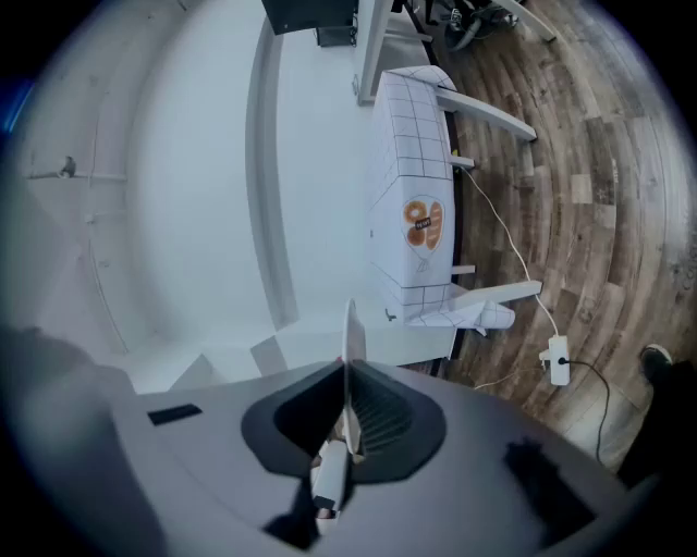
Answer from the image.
Prompt: what depth is the surface at x=308, y=223 at
[centimeters]
Response: 92.5

Prompt: Quick one: depth of the surface at x=321, y=229? [centimeters]
Response: 93.7

Prompt: How much farther off is the surface at x=328, y=284 than the surface at x=407, y=317? [centimeters]
Response: 60.7

Prompt: Guess how far the surface at x=259, y=337 is from the lens. [centimeters]
Response: 94.0

Prompt: Estimate depth: the surface at x=331, y=237. [centimeters]
Response: 95.3

Prompt: quick q: the surface at x=325, y=308 under 73 centimetres from the cam?
Response: No.

